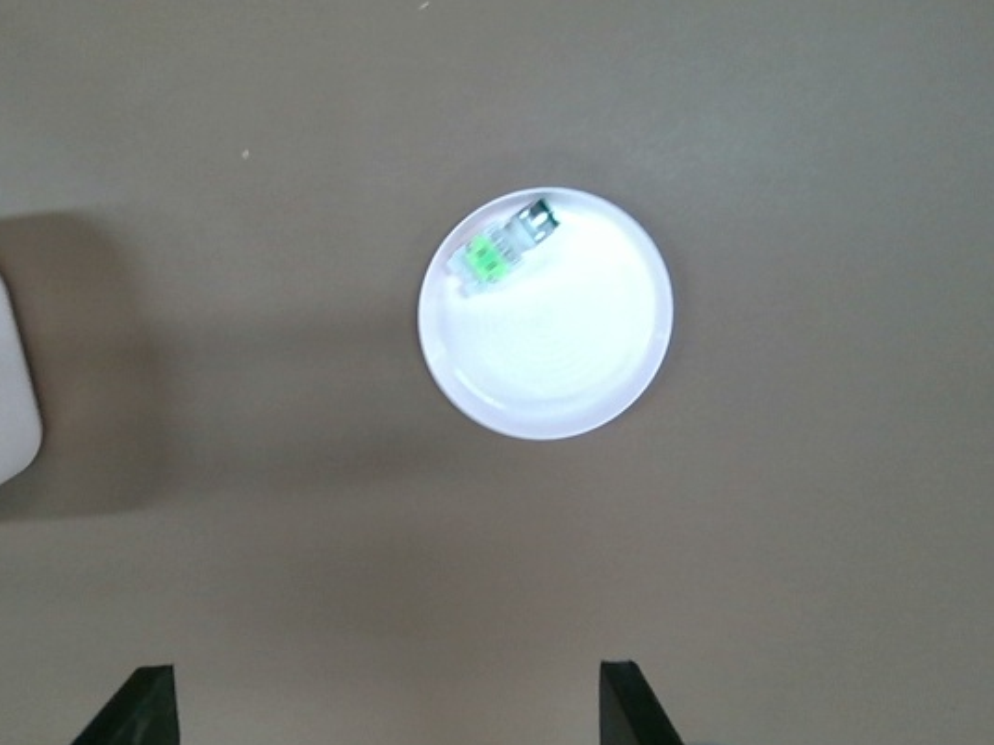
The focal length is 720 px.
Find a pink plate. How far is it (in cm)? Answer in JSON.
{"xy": [572, 358], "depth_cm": 54.8}
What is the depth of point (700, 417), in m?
0.551
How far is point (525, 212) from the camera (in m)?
0.504
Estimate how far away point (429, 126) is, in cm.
52.2
